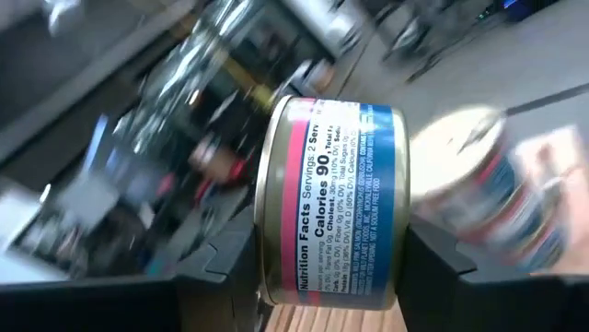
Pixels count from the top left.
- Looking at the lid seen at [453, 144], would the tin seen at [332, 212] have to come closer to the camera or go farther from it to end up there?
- Farther
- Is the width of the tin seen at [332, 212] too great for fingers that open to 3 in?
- Nope
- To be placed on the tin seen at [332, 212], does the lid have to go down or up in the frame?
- Down
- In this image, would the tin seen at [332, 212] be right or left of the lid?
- Left
